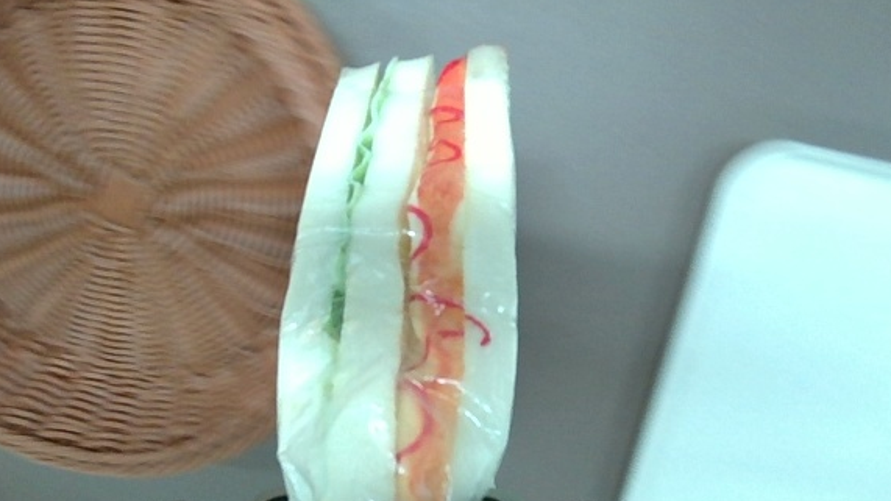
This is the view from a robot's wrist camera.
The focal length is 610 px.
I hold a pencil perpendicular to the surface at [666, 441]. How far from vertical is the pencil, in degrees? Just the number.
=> 1
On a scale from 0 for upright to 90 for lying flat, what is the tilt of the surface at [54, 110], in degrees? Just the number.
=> 89
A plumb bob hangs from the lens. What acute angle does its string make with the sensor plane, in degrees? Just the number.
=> 79
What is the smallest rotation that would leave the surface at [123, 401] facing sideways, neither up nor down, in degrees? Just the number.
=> 43
